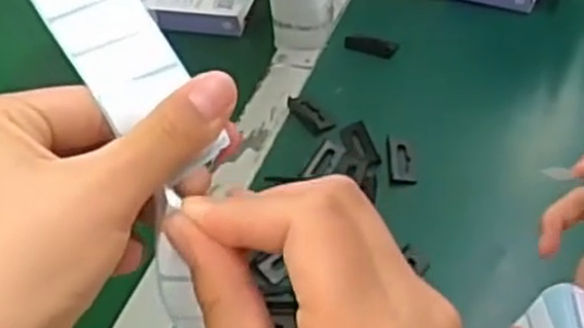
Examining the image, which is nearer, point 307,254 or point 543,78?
point 307,254

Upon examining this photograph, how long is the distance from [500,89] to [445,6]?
132 millimetres

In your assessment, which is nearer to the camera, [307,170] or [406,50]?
[307,170]

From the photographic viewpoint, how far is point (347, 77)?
715mm

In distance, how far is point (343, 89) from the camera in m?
0.704

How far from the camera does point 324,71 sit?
2.385 feet

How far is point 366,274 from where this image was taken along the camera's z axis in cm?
20.9

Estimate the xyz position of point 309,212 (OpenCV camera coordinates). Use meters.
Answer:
(0.005, 0.013, 0.214)

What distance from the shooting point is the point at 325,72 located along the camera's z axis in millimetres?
726

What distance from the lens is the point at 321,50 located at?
74.6 centimetres

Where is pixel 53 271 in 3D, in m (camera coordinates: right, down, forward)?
(-0.062, 0.028, 0.213)

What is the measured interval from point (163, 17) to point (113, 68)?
1.810ft

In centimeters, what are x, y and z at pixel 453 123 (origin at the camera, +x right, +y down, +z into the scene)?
(13.7, -3.4, 66.1)

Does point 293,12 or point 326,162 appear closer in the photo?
point 326,162

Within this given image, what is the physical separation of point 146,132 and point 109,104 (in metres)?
0.025

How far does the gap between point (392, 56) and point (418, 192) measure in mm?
170

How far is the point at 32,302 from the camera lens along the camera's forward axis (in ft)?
0.686

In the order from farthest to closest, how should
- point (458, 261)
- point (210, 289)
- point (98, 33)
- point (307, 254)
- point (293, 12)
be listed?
point (293, 12)
point (458, 261)
point (98, 33)
point (210, 289)
point (307, 254)

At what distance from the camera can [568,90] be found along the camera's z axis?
0.683 meters

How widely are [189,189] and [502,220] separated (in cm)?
38.6

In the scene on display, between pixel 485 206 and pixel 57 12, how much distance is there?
409mm

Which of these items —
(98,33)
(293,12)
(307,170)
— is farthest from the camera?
(293,12)

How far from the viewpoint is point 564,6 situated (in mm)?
757
